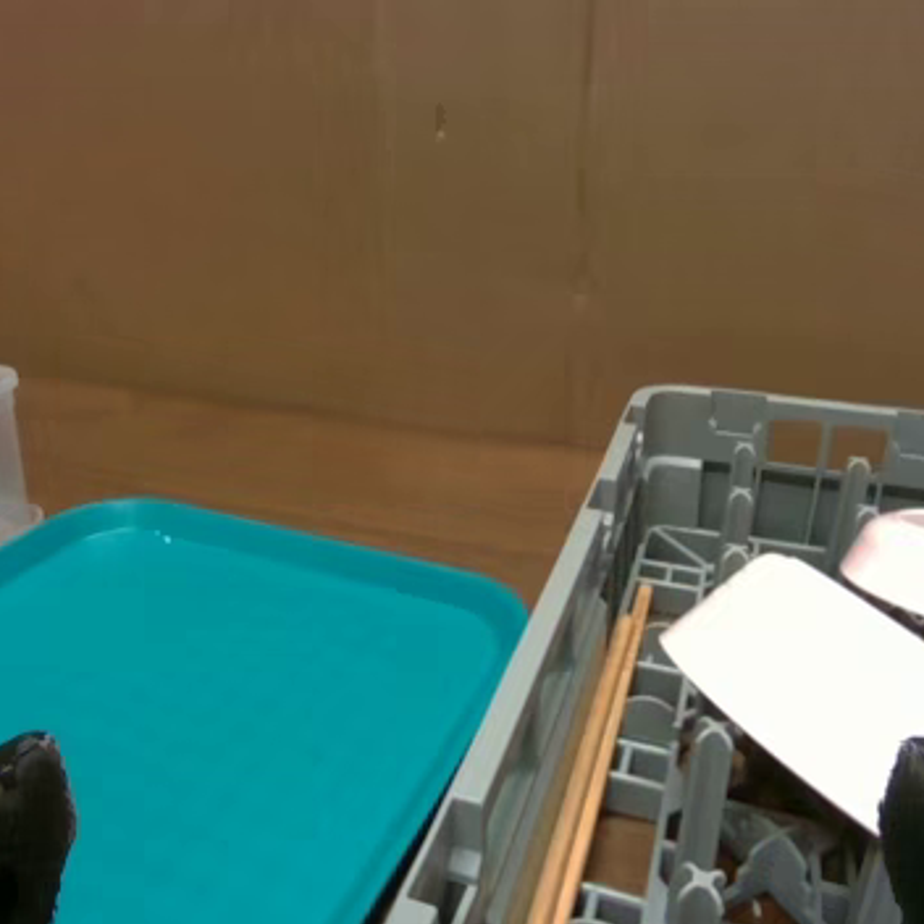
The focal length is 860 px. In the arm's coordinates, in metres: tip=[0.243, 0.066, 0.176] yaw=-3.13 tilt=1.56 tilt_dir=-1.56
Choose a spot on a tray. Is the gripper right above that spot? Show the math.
Tray: at (250, 665)
Where the gripper would land: below the picture
Gap right in the picture ≈ -0.107 m
Gap up in the picture ≈ 0.260 m
Picture right, in the arm's axes = (cos(yaw), sin(yaw)) = (cos(-3.13), sin(-3.13)) = (-1.000, -0.012)
Picture up, in the arm's axes = (-sin(yaw), cos(yaw)) = (0.012, -1.000)
Move = gap right × picture right + gap up × picture up = -0.107 × (-1.000, -0.012) + 0.260 × (0.012, -1.000) = (0.110, -0.259) m
New position = tip + move = (0.243, 0.066) + (0.110, -0.259) = (0.353, -0.193) m
Length of the move = √(0.110² + (-0.259)²) = 0.281 m
Lined up (within 0.02 m)? 0.281 ≥ 0.02, so no
